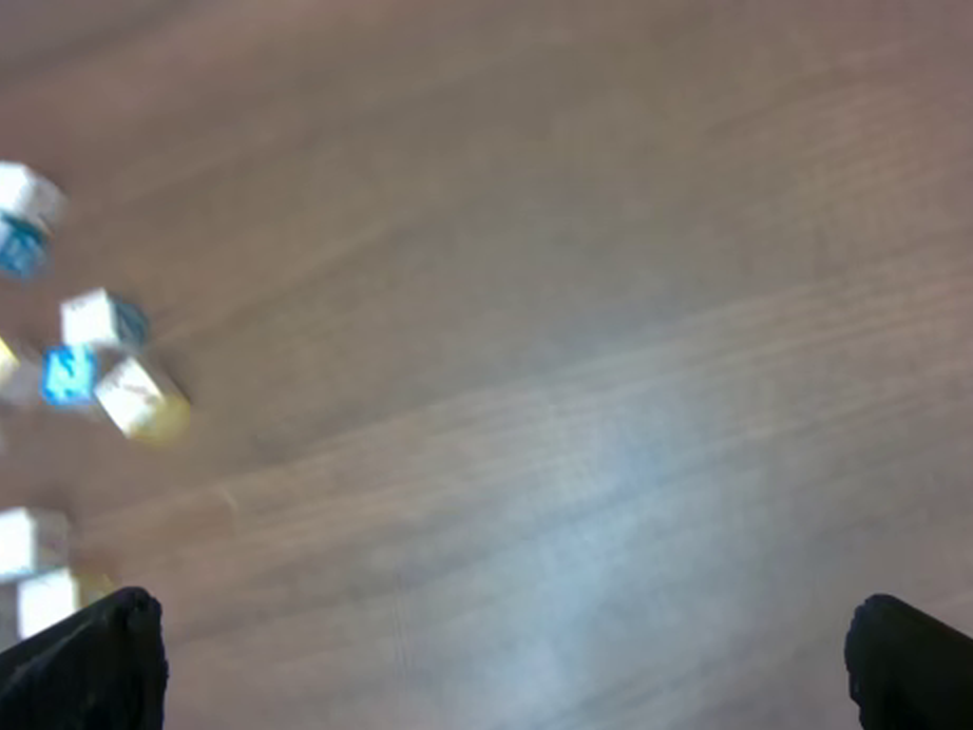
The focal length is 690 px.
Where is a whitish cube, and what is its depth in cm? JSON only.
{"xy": [102, 323], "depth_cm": 40.1}
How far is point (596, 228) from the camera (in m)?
0.392
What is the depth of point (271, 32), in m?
0.489
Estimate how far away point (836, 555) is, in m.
0.317
